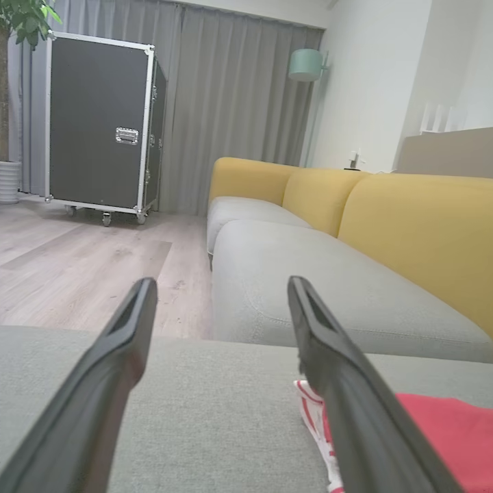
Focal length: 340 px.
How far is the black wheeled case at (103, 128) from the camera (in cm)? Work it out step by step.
Physical span: about 116.7 cm
Opposite edges: (99, 210), (108, 39)
Apparent span = sqrt((108 - 99)^2 + (210 - 39)^2) = 171 px
Depth = focal length * physical span / apparent span = 340 * 116.7 / 171 = 232.0 cm
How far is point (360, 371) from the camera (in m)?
0.067
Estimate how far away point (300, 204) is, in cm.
229.0
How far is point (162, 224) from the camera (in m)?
2.890
